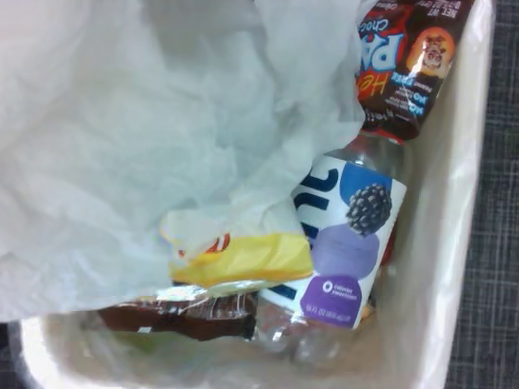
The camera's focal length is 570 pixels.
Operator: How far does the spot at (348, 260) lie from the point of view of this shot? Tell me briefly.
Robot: I'd estimate 14.8 inches.
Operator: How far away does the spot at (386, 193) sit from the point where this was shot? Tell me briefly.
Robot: Approximately 14.6 inches.
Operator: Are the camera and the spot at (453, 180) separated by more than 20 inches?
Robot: No.
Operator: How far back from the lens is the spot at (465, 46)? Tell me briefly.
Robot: The camera is 13.0 inches from the spot at (465, 46).
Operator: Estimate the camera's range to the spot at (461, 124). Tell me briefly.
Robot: Maybe 12.9 inches.
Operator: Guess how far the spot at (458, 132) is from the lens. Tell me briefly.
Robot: Roughly 12.9 inches from the viewpoint.
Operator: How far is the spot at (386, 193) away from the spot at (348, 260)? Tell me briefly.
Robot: Best guess: 2.0 inches.
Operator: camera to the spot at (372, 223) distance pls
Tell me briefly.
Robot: Close to 14.7 inches.
